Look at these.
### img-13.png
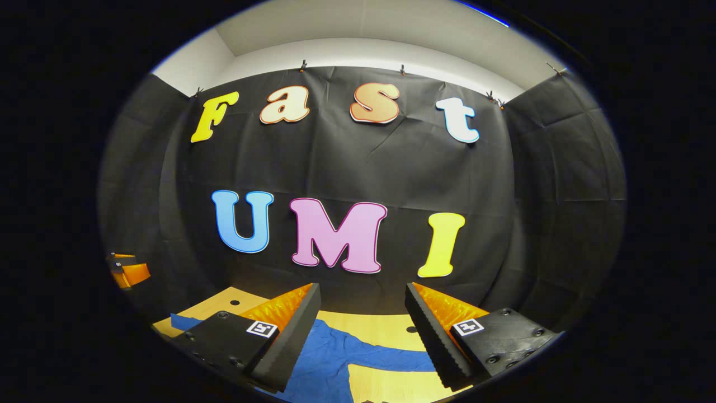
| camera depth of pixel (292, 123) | 566 millimetres |
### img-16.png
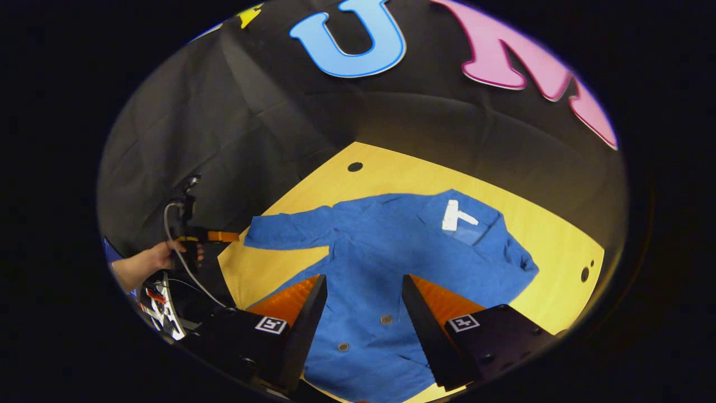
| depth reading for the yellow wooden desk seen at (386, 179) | 534 millimetres |
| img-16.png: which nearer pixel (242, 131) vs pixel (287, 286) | Pixel (287, 286) |
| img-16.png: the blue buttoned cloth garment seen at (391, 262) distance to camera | 343 millimetres |
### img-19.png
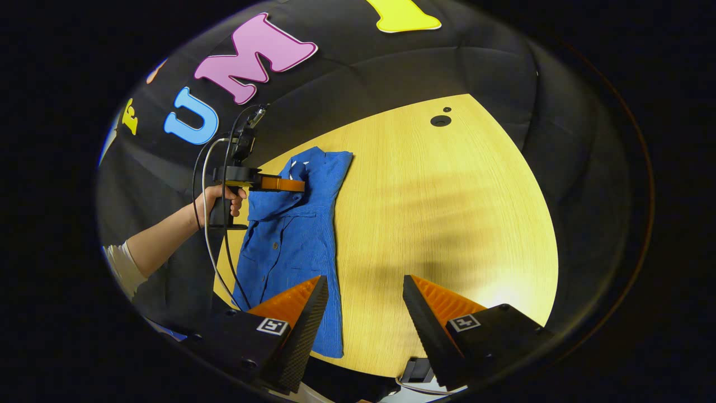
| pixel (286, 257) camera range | 378 millimetres |
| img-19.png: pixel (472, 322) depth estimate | 55 millimetres |
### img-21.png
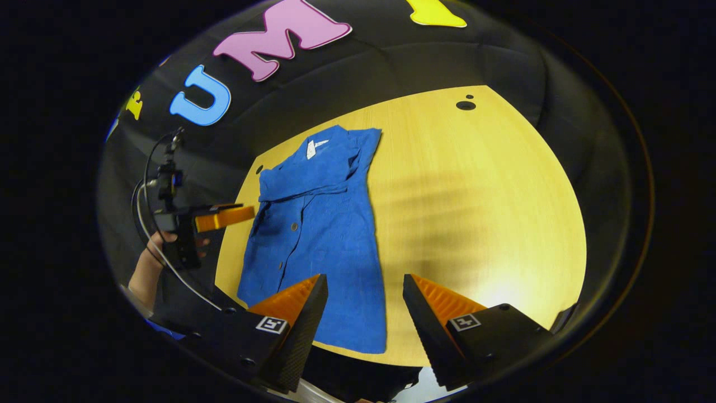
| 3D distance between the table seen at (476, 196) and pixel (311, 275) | 333 millimetres |
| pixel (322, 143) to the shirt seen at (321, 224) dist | 315 millimetres |
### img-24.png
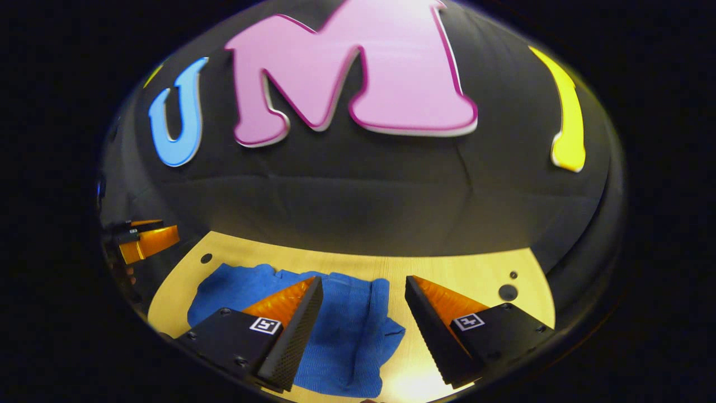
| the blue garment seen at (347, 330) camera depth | 230 millimetres |
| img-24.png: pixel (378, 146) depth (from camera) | 207 millimetres |
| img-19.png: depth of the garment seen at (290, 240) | 406 millimetres |
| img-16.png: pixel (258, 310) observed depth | 77 millimetres |
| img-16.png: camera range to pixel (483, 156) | 351 millimetres |
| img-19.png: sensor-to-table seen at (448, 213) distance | 261 millimetres |
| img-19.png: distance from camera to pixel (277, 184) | 359 millimetres |
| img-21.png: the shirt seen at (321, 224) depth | 360 millimetres |
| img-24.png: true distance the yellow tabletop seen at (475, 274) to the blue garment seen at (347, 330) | 294 millimetres |
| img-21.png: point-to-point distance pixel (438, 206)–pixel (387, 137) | 241 millimetres |
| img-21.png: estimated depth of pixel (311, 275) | 313 millimetres |
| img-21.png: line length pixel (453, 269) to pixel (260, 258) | 448 millimetres |
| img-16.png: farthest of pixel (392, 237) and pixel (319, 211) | Pixel (319, 211) |
